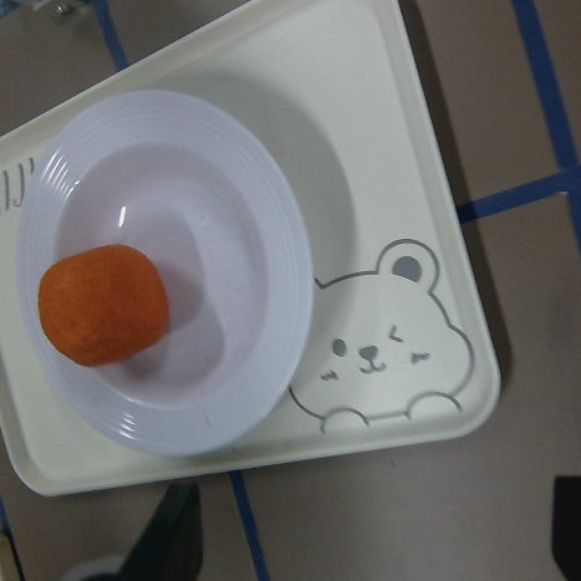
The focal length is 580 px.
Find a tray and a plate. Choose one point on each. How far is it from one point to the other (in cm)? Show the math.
Tray: at (309, 64), depth: about 32.6 cm
Plate: at (154, 171), depth: about 36.6 cm
Offset across the image: about 11.2 cm
Depth offset = 36.6 - 32.6 = 4.0 cm
Straight-line distance = sqrt(offset across the image^2 + depth offset^2) = sqrt(11.2^2 + 4.0^2) = 11.9 cm
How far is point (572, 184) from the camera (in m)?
0.283
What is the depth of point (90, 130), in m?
0.364
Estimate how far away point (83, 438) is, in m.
0.427
